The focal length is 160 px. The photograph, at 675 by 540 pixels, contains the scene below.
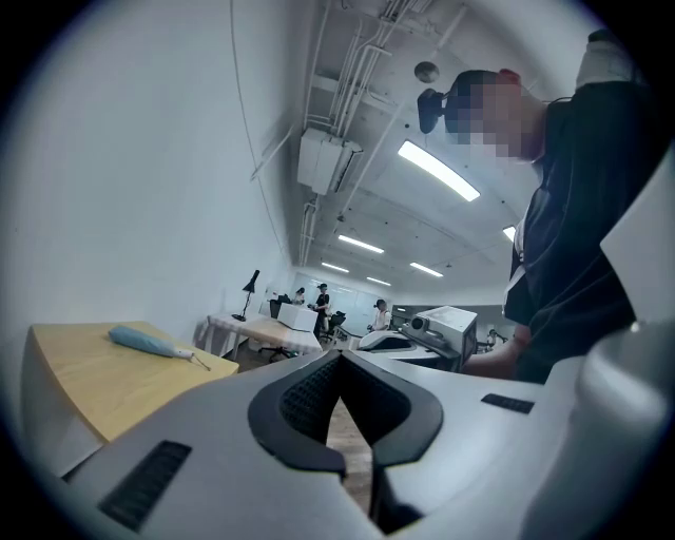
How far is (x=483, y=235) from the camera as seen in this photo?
2.84 metres

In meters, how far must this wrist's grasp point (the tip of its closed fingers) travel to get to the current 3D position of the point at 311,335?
1.74

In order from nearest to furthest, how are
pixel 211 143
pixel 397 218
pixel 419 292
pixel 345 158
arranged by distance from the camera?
1. pixel 211 143
2. pixel 345 158
3. pixel 397 218
4. pixel 419 292

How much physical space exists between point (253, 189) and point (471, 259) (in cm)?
544.2

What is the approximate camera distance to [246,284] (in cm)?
206.7

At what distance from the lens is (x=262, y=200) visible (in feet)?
5.66

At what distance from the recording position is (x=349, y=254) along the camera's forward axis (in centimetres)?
533.6

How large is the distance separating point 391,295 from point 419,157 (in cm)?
443.4

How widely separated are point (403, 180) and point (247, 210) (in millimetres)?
2442

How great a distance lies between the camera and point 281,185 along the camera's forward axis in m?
2.19

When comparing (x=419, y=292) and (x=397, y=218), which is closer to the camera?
(x=397, y=218)

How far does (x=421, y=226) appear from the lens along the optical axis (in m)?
3.54

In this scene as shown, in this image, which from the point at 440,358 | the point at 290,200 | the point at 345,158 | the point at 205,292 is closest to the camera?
the point at 440,358

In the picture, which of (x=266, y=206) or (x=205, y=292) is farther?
(x=266, y=206)

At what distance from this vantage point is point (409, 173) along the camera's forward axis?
2.23 metres

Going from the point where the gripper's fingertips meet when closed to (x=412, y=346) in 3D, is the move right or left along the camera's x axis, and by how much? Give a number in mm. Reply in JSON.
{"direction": "right", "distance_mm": 96}

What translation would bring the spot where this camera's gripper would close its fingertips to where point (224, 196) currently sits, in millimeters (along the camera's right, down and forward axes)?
(-880, -628, 892)

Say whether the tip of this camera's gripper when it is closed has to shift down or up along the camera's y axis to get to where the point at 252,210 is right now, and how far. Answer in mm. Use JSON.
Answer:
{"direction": "up", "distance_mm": 730}

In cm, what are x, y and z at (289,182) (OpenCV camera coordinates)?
(-87.0, -158.5, 256.4)

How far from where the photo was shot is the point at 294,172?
2447 millimetres

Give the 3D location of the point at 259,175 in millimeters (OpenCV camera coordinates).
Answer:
(-809, -996, 1407)

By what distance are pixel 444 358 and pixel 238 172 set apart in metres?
1.59

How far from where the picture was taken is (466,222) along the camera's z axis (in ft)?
8.92

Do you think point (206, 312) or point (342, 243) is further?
point (342, 243)

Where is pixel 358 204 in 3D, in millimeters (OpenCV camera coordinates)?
(452, -1563, 3495)

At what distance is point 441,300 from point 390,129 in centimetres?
502.2

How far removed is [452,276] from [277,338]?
5606 mm
